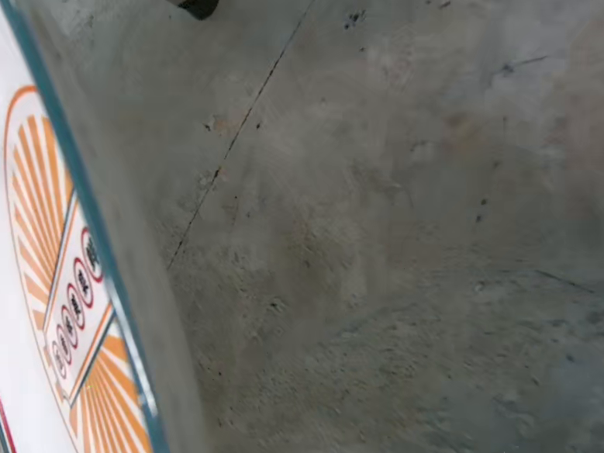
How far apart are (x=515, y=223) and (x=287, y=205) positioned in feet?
0.237

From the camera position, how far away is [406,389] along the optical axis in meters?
0.159

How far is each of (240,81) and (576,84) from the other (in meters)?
0.112

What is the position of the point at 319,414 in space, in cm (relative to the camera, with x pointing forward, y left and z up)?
(17.2, -0.4, -5.7)

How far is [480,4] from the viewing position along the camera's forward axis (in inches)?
6.32

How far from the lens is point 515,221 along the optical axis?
14.9cm

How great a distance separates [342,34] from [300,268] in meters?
0.076

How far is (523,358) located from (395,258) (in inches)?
1.61

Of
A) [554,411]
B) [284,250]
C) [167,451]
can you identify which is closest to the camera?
[167,451]

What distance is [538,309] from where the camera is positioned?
0.144 meters

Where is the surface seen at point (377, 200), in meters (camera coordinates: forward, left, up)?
(0.170, -0.022, 0.007)

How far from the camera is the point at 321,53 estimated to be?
18.7 cm

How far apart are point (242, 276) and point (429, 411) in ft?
0.253

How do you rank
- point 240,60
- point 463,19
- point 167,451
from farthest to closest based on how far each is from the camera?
point 240,60
point 463,19
point 167,451

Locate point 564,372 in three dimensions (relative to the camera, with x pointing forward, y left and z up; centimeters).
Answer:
(13.9, -6.1, -3.3)

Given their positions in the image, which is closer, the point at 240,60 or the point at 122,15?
the point at 240,60

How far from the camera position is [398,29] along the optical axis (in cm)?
17.3

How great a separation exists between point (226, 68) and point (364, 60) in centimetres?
6.1

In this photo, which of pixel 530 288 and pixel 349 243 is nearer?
pixel 530 288

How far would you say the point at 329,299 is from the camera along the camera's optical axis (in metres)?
0.175

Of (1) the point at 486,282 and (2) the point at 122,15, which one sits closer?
(1) the point at 486,282

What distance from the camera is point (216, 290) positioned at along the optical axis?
20.2 cm

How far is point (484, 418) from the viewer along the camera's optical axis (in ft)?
0.483
